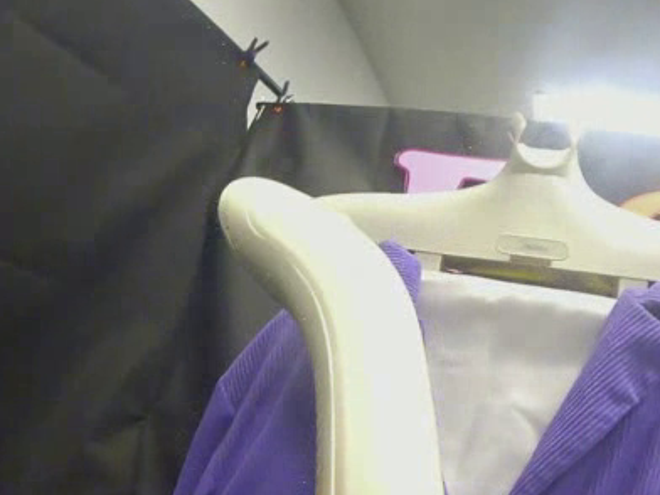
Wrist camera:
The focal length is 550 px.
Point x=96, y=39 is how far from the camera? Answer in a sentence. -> Relative to the camera, point x=96, y=39 sits at a depth of 86.6 cm.
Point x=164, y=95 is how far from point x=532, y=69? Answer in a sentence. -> Measured in 3D, the distance from point x=532, y=69 to point x=164, y=95 is 259.8 cm.
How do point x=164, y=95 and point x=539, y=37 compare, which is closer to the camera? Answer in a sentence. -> Of point x=164, y=95 and point x=539, y=37, the camera is closer to point x=164, y=95.
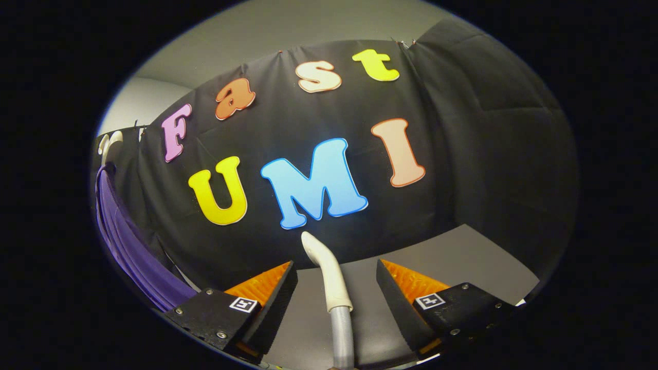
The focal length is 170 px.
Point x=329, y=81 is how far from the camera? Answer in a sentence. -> Relative to the camera, point x=329, y=81 sits at a depth of 56.5 cm.
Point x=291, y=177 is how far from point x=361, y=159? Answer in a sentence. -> Measured in 3D, the distance from point x=361, y=159 to point x=291, y=177 is 26.9 cm.
